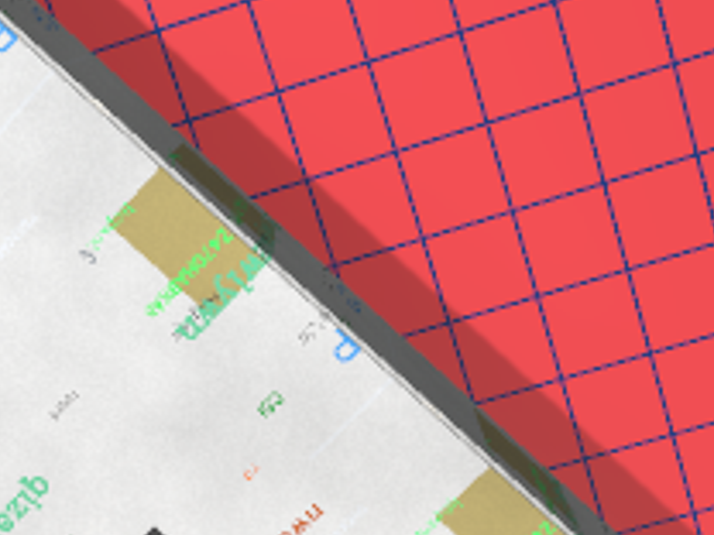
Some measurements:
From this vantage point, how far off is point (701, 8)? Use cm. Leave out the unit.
20.5

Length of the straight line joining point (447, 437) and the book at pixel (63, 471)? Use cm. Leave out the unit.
7.2

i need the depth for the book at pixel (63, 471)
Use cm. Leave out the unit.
19.2

